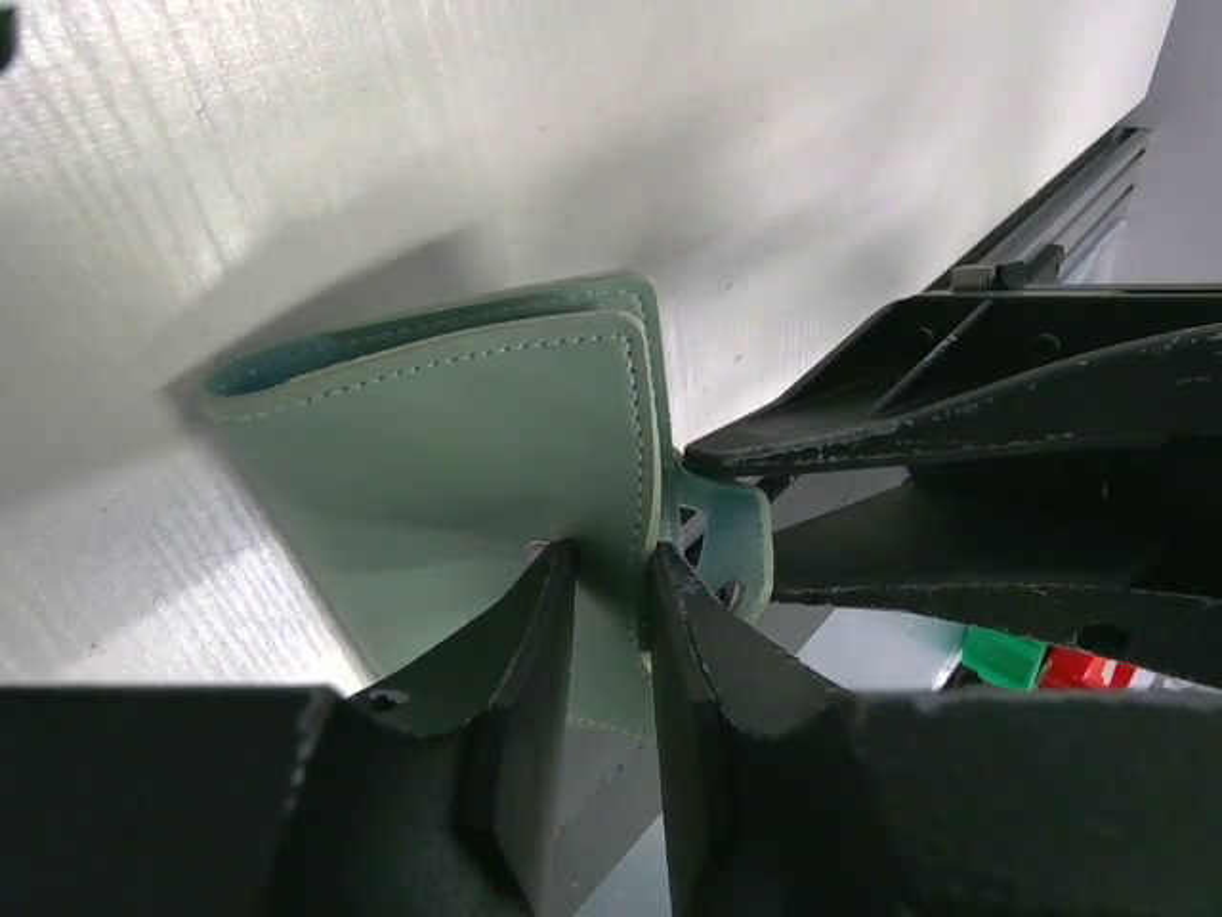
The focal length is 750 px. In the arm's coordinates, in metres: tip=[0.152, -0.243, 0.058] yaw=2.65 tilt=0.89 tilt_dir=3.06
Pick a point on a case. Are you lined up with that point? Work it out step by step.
Case: pixel (440, 478)
Spot straight below the gripper: (596, 558)
Error right in the picture: about -0.020 m
Error up in the picture: about 0.020 m
Picture right, in the arm's axes = (cos(yaw), sin(yaw)) = (cos(2.65), sin(2.65)) = (-0.882, 0.472)
Picture up, in the arm's axes = (-sin(yaw), cos(yaw)) = (-0.472, -0.882)
Move = error right * picture right + error up * picture up = -0.020 * (-0.882, 0.472) + 0.020 * (-0.472, -0.882) = (0.008, -0.027) m
Target = tip + move = (0.152, -0.243) + (0.008, -0.027) = (0.160, -0.270) m
Length of the move = sqrt(0.008^2 + (-0.027)^2) = 0.028 m
Lined up (within 0.02 m)? 0.028 >= 0.02, so no
